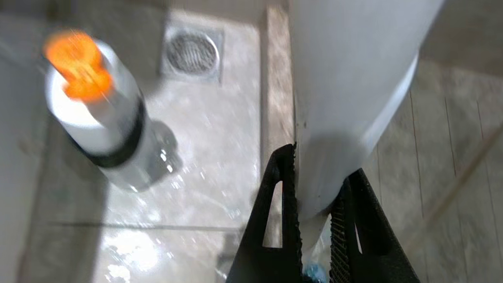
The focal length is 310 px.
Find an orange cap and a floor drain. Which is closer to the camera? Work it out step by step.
Orange cap: at (73, 55), depth: about 19.3 cm
Floor drain: at (192, 50), depth: about 50.9 cm
Compare the depths: 19.3 < 50.9
Answer: orange cap
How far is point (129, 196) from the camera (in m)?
0.432
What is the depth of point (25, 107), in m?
0.426
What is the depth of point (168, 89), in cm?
48.4
